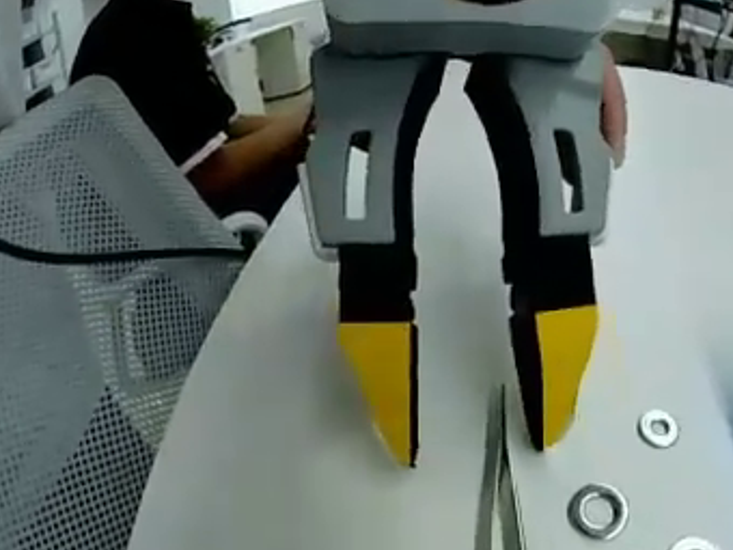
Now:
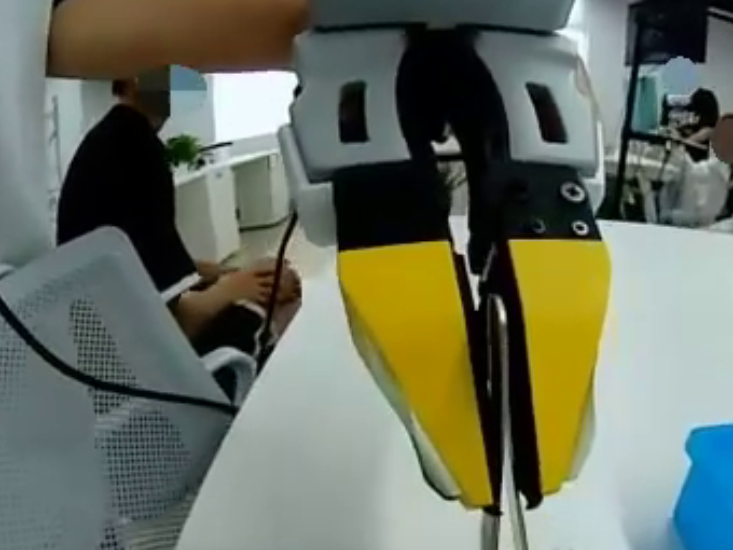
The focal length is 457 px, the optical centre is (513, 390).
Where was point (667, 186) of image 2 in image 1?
[720, 56]
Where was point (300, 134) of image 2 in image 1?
moved
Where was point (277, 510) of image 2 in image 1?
[297, 368]
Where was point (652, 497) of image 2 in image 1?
out of view
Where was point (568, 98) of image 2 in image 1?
moved
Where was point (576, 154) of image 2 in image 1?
moved
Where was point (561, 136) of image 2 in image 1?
moved
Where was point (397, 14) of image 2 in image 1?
moved
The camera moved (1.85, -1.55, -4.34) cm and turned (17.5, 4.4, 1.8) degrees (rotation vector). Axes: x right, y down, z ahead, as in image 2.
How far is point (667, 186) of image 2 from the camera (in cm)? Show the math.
Same point in image 1: (720, 56)
Lens distortion: too large to triangulate
Estimated depth ≈ 217.3 cm
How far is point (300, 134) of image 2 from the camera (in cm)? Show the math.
Same point in image 1: it moved, so can't triangulate
Estimated depth ≈ 7.9 cm
